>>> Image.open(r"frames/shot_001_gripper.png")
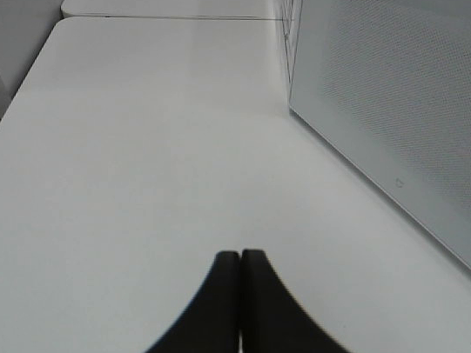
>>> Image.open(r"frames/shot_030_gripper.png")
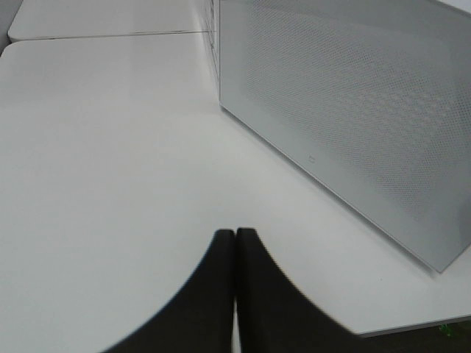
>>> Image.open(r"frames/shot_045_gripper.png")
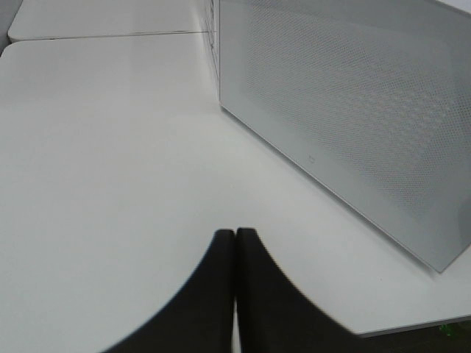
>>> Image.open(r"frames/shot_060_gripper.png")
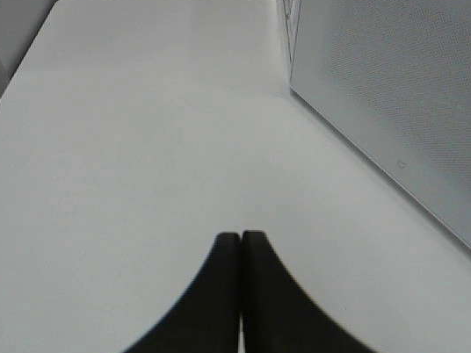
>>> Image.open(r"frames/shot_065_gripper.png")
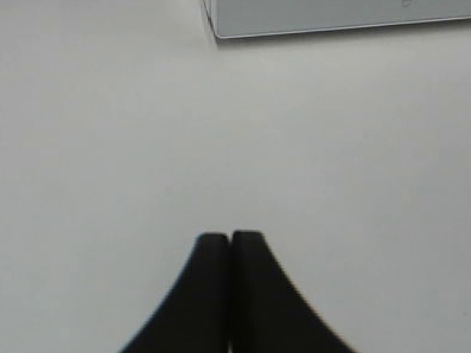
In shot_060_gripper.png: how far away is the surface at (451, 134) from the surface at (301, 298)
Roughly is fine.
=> Roughly 32cm
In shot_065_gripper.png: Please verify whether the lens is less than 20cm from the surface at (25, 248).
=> No
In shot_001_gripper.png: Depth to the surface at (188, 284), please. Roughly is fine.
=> Roughly 39cm
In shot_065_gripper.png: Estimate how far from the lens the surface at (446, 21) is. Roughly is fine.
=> Roughly 55cm
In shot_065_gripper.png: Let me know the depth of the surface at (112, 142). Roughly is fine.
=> Roughly 47cm
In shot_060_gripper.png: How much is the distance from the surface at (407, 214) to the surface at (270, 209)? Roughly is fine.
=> Roughly 13cm
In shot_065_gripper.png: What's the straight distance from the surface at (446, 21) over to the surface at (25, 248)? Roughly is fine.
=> Roughly 42cm
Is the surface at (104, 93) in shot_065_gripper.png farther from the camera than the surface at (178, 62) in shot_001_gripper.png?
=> No
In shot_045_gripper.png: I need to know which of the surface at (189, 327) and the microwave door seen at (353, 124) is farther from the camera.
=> The microwave door seen at (353, 124)
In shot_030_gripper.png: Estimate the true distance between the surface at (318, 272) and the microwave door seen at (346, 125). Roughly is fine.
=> Roughly 16cm
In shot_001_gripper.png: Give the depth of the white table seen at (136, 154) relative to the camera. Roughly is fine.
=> Roughly 50cm
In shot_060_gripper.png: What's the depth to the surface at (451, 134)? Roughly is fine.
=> Roughly 35cm
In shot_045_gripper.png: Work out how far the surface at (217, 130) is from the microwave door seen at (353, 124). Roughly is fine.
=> Roughly 21cm
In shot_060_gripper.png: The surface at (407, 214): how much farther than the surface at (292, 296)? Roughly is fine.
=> Roughly 34cm
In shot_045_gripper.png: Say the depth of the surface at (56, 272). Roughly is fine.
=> Roughly 38cm
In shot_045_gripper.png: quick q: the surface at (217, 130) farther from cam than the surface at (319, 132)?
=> Yes
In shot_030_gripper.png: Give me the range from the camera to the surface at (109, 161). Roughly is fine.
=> Roughly 48cm
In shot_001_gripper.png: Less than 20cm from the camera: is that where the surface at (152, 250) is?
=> No
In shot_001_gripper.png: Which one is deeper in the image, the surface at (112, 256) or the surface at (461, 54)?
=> The surface at (112, 256)
